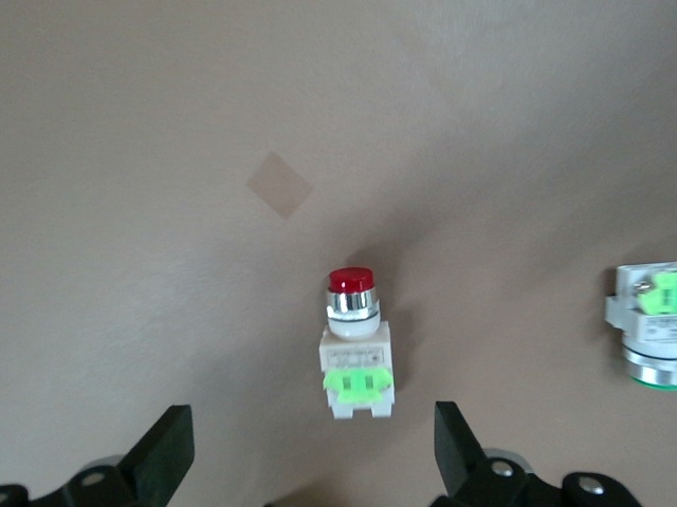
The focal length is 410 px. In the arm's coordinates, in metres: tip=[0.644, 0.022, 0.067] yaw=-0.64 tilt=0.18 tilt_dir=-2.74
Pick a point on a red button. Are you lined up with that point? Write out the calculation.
Red button: at (357, 342)
Spot straight below the gripper: (330, 355)
Gap right in the image: about 0.014 m
Gap up in the image: about 0.007 m
Image right, in the arm's axes = (cos(yaw), sin(yaw)) = (cos(-0.64), sin(-0.64)) = (0.802, -0.597)
Image up, in the arm's axes = (-sin(yaw), cos(yaw)) = (0.597, 0.802)
Move = gap right * image right + gap up * image up = 0.014 * (0.802, -0.597) + 0.007 * (0.597, 0.802) = (0.015, -0.003) m
New position = tip + move = (0.644, 0.022) + (0.015, -0.003) = (0.659, 0.019) m
Distance to move = sqrt(0.015^2 + (-0.003)^2) = 0.015 m
Lined up (within 0.02 m)? 0.015 < 0.02, so yes
